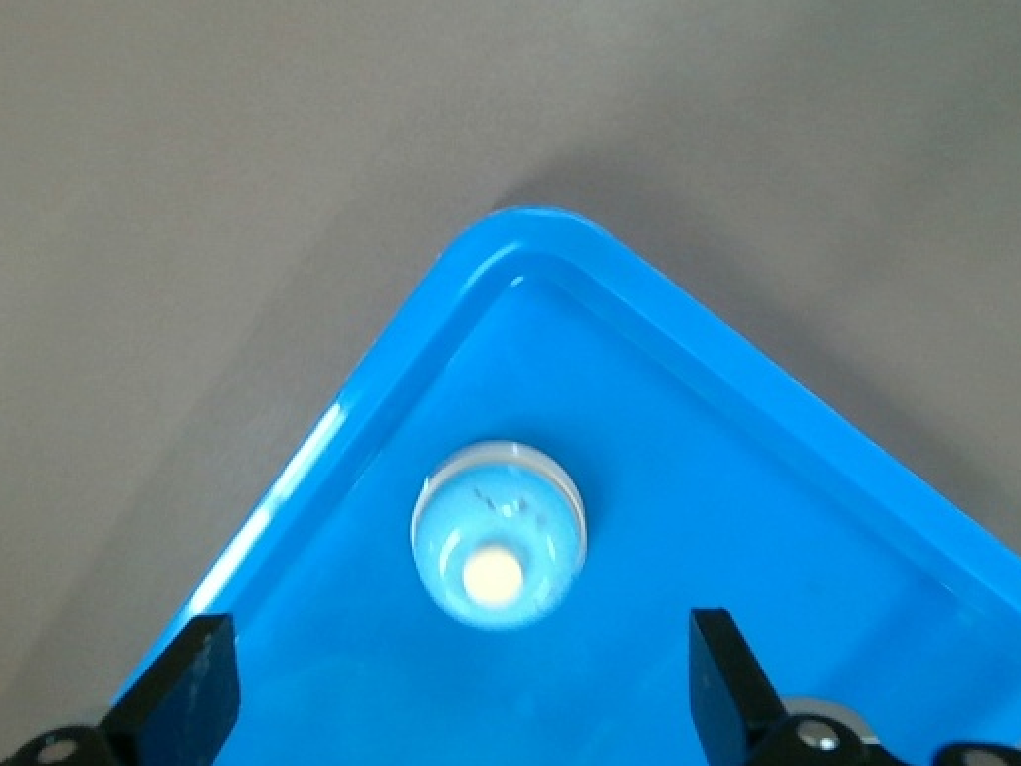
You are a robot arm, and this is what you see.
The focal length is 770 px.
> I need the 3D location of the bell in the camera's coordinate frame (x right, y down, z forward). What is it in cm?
(-0.3, 6.3, 25.0)
